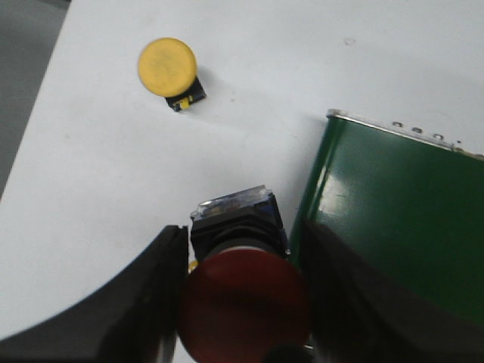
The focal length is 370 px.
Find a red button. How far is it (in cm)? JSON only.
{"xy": [244, 302], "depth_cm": 9.8}
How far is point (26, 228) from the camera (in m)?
0.316
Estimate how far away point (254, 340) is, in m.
0.098
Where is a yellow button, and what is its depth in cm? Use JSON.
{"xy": [167, 66], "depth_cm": 24.0}
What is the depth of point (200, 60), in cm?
31.4
